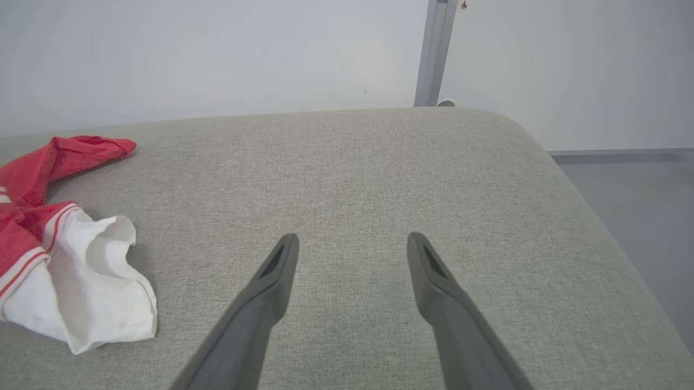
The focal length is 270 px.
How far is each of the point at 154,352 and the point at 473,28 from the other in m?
0.642

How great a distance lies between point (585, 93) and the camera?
61.5 centimetres

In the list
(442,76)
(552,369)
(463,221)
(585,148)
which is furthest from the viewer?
(585,148)

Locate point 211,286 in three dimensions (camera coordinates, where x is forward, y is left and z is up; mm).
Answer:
(204, 103, -71)

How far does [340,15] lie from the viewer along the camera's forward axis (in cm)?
41.1

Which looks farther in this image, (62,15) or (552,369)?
(62,15)

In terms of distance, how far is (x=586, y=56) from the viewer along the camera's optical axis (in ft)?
1.793

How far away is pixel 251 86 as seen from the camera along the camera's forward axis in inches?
18.82

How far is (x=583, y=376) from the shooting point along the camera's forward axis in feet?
0.537

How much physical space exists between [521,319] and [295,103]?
470 mm

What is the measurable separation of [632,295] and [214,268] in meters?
0.336

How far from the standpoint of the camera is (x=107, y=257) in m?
0.192

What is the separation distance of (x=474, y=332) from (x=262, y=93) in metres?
0.512

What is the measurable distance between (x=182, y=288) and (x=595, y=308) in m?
0.315

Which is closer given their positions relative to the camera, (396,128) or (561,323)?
(561,323)

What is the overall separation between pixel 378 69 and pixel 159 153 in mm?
370

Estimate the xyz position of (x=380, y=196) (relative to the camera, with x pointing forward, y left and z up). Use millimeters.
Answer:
(258, -33, -3)

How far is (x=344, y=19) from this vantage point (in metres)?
0.415

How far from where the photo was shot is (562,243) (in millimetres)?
229

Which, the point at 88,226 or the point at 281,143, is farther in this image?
the point at 281,143

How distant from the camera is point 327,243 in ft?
0.736

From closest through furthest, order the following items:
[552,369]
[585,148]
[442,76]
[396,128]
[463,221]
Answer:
[552,369], [463,221], [396,128], [442,76], [585,148]

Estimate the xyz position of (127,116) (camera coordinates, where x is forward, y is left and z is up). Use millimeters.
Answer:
(495, 416, 149)
